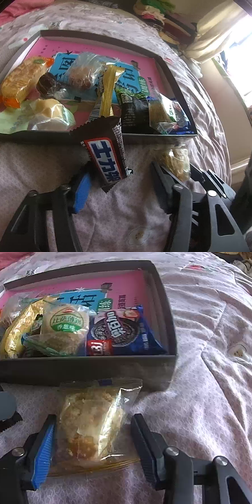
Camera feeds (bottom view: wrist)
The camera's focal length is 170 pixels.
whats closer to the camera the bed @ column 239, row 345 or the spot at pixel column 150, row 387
spot at pixel column 150, row 387
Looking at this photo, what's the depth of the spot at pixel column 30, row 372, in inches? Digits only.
5.0
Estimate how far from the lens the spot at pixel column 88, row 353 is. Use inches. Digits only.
4.9
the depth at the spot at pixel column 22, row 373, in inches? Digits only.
5.1
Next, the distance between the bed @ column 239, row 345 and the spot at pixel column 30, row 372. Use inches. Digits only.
8.9
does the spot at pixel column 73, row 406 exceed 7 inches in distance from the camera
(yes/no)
no
